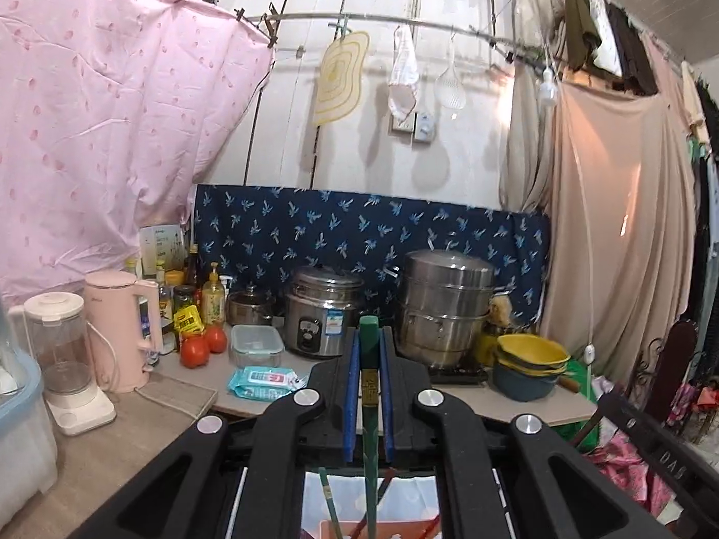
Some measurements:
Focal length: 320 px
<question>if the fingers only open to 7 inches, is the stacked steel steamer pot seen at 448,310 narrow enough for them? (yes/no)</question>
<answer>No</answer>
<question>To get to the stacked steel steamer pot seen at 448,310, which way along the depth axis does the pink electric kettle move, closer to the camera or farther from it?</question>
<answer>farther</answer>
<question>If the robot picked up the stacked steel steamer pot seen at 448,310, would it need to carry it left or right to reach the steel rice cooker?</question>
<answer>left</answer>
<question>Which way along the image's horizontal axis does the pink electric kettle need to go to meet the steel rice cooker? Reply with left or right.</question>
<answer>right</answer>
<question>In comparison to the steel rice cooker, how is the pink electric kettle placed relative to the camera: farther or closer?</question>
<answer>closer</answer>
